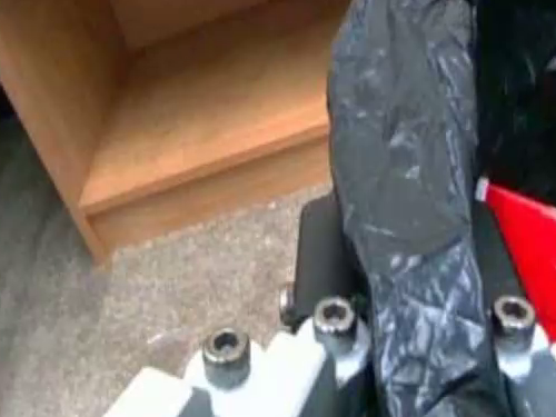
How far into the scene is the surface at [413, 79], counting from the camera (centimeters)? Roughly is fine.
10cm
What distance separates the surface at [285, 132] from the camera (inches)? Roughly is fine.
25in
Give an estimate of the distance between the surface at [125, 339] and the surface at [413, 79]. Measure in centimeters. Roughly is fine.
56cm
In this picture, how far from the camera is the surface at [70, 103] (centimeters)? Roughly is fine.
68cm
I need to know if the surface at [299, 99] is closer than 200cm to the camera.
yep
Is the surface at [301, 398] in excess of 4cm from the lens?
yep
